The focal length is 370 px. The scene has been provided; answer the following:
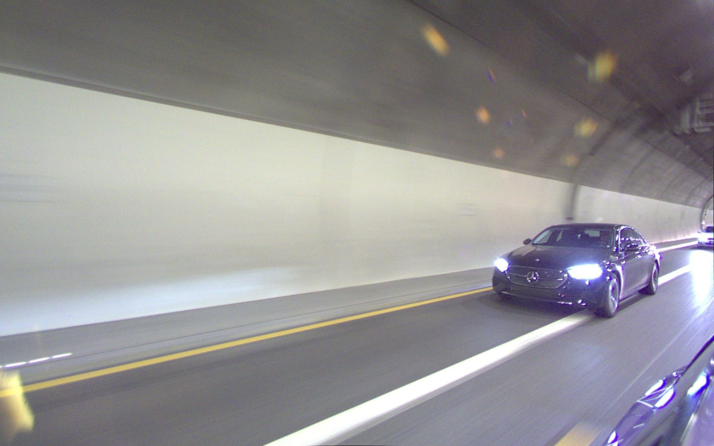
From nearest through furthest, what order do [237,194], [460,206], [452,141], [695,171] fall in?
[237,194] < [452,141] < [460,206] < [695,171]

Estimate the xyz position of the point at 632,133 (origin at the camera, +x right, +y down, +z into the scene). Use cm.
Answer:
(1239, -362, 1631)

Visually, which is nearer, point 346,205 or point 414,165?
point 346,205

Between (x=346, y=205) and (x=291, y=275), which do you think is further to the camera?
(x=346, y=205)

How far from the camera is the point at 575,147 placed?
562 inches

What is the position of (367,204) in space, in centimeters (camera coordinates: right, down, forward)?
(35, -30, 827)

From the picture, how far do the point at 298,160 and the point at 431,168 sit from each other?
4.00 m

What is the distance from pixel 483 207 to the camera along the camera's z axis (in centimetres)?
1141

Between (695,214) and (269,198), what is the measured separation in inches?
1866

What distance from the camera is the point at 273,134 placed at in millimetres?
6620

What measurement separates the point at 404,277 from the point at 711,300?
5930mm

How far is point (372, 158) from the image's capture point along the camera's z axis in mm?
8261

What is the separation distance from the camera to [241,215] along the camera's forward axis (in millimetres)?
6399

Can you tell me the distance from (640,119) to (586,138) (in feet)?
11.6

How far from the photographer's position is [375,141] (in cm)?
815

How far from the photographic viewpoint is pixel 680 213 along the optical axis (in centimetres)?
3207

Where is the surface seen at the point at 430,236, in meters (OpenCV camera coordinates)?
(2.04, 0.45, 9.62)

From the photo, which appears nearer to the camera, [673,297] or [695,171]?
[673,297]

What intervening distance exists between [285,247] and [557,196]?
12495 millimetres

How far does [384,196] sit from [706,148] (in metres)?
27.7

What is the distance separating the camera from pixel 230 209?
627 cm

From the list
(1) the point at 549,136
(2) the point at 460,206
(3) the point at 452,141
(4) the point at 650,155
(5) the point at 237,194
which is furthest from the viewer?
(4) the point at 650,155

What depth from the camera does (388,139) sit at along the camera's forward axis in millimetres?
8368
